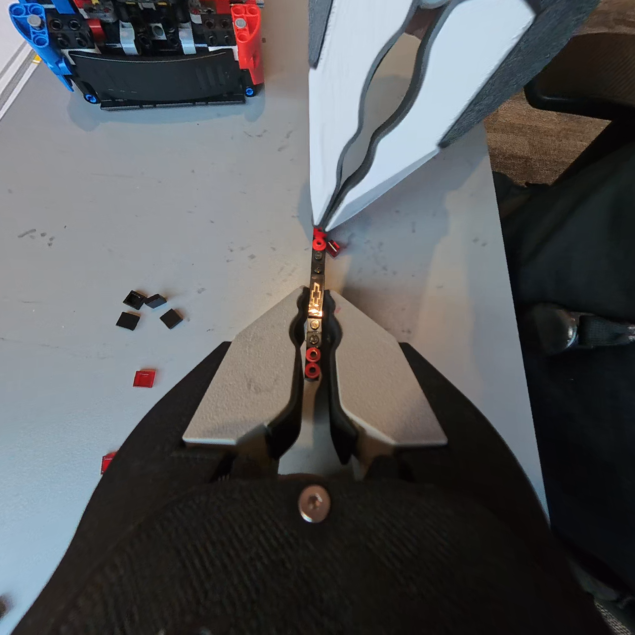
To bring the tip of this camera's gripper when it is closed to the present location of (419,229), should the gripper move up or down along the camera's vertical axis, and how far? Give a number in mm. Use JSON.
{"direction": "up", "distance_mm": 42}

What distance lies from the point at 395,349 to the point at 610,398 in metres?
0.139

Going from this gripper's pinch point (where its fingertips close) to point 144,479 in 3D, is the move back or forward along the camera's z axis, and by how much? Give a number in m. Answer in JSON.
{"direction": "back", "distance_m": 0.095}

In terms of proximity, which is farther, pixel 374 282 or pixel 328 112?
pixel 374 282

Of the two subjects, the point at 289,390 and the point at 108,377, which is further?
the point at 108,377

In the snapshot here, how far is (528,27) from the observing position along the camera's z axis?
3.36 inches

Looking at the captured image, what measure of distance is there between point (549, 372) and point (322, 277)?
0.150m

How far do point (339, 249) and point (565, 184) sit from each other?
7.29 inches

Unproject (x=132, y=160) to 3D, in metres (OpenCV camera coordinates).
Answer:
(-0.112, -0.095, 0.162)

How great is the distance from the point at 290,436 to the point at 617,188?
0.230 meters

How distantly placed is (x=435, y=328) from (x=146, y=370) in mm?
160

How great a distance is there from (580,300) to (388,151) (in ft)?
0.469

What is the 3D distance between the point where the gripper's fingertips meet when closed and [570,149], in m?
1.651

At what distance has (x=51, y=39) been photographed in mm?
132

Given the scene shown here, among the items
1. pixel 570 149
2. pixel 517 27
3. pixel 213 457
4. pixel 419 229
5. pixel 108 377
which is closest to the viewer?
pixel 213 457

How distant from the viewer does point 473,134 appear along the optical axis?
19.7cm

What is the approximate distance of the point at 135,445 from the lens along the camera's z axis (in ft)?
0.207

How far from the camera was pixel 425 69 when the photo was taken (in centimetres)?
9.5

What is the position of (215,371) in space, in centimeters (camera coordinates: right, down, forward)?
(-3.2, 1.7, 8.3)

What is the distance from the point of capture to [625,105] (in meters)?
0.248

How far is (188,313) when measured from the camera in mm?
145

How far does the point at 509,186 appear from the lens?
309 mm

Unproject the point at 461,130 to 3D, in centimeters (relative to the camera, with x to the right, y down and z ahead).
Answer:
(5.7, -7.4, 10.5)

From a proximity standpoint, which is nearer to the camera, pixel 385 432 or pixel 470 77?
pixel 385 432

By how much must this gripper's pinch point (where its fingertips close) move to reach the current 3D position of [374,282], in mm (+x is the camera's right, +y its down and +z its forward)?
(35, -6, 9)

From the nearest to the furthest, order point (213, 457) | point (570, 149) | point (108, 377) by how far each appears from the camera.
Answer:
point (213, 457), point (108, 377), point (570, 149)

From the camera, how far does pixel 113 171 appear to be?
0.159m
